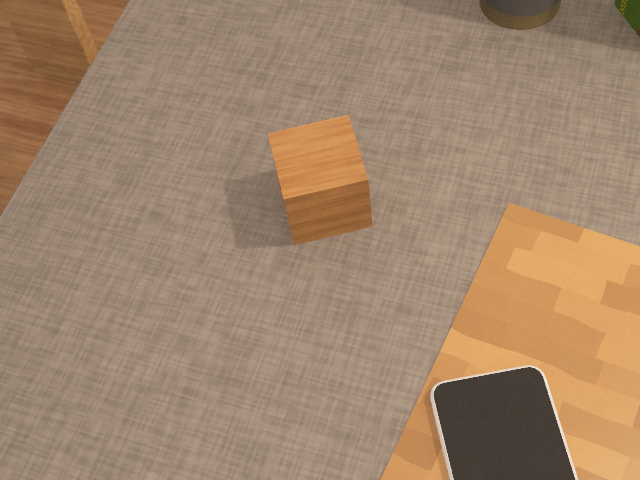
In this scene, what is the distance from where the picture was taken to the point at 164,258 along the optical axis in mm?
670

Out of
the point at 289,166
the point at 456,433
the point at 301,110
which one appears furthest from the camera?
the point at 301,110

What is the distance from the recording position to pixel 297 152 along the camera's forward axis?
63.5 centimetres

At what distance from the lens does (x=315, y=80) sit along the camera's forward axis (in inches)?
29.42

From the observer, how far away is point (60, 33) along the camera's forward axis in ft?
5.94

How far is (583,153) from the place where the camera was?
683 mm

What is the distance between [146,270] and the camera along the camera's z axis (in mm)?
666

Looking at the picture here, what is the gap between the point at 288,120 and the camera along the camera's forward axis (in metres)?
0.73

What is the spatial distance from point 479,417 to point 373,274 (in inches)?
5.11

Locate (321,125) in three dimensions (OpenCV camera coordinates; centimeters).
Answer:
(0.1, -8.1, 64.6)

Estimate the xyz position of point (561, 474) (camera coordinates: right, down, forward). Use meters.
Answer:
(0.145, 0.141, 0.548)

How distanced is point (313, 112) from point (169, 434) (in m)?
0.28

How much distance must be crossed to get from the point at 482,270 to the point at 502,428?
0.388ft

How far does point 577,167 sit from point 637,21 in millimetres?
147

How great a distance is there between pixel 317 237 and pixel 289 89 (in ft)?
0.48

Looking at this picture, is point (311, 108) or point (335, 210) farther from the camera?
point (311, 108)

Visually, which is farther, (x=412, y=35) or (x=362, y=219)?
(x=412, y=35)

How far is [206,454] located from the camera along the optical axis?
23.13 inches

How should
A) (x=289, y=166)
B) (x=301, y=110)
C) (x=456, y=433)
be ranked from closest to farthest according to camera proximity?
(x=456, y=433) < (x=289, y=166) < (x=301, y=110)

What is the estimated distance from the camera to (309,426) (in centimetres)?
59.1

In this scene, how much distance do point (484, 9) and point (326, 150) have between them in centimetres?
22.6

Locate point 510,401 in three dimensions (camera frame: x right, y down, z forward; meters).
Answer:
(0.120, 0.102, 0.575)

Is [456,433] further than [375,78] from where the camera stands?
No
